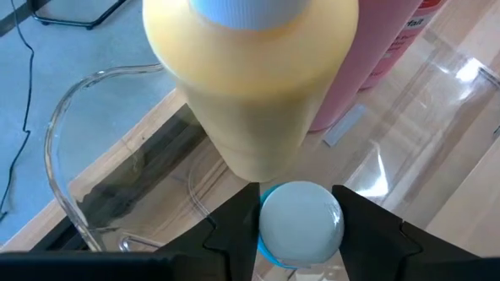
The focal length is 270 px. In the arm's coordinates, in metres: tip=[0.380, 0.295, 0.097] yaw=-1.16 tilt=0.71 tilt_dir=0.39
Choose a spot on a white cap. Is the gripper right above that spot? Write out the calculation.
White cap: pixel (301, 227)
Going straight down, the gripper lands at: (297, 201)
Error right in the picture ~ -0.001 m
Error up in the picture ~ -0.012 m
Picture right, in the arm's axes = (cos(yaw), sin(yaw)) = (cos(-1.16), sin(-1.16)) = (0.399, -0.917)
Picture up, in the arm's axes = (-sin(yaw), cos(yaw)) = (0.917, 0.399)
Move = error right * picture right + error up * picture up = -0.001 * (0.399, -0.917) + (-0.012) * (0.917, 0.399) = (-0.011, -0.004) m
Target = tip + move = (0.380, 0.295) + (-0.011, -0.004) = (0.369, 0.291) m
Distance to move = sqrt((-0.011)**2 + (-0.004)**2) = 0.012 m
Lined up (within 0.02 m)? 0.012 < 0.02, so yes
